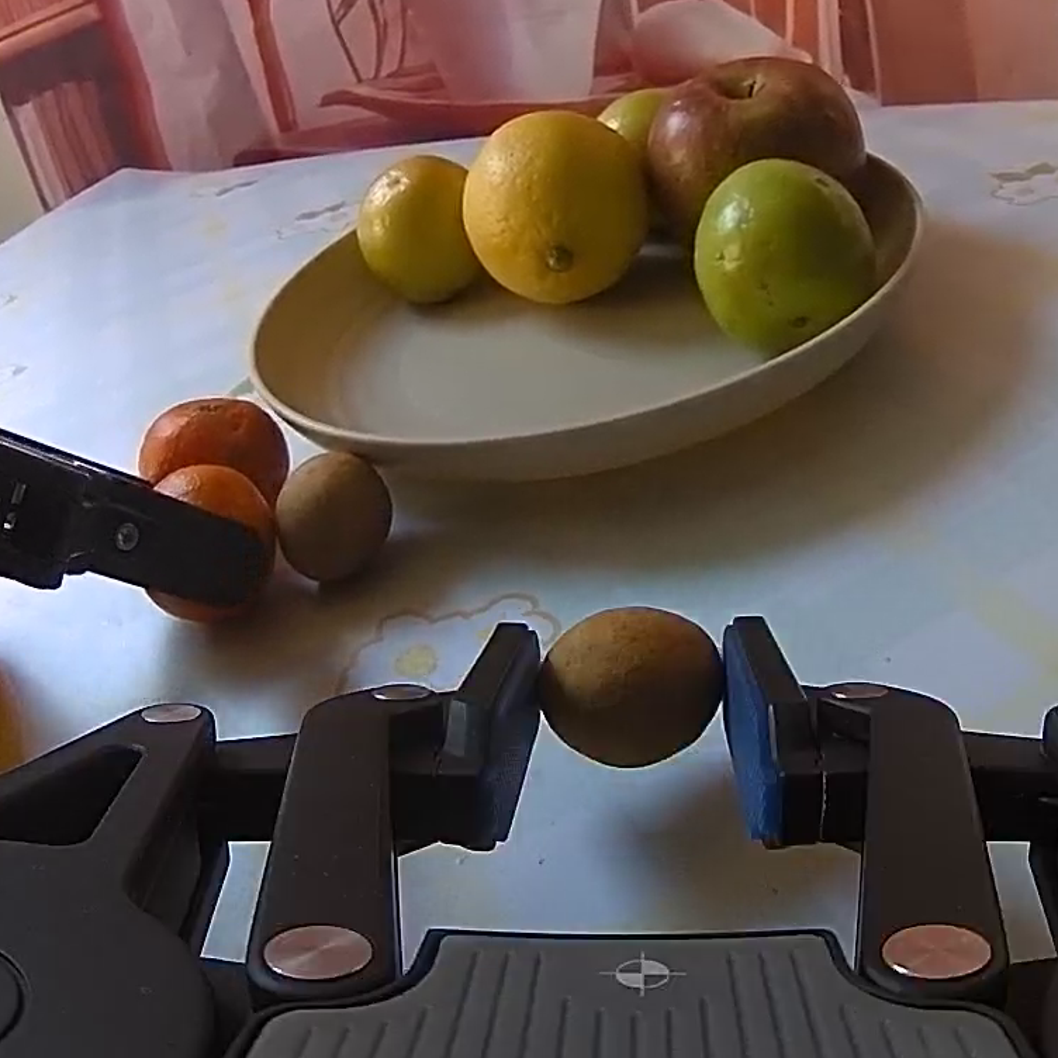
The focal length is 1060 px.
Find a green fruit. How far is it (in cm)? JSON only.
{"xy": [784, 244], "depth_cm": 24.6}
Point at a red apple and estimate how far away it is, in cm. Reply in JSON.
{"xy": [751, 110], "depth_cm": 28.1}
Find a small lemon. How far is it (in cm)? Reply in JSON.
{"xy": [415, 249], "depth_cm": 32.3}
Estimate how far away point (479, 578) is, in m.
0.23
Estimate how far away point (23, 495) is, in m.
0.13
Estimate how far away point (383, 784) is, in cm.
8.0
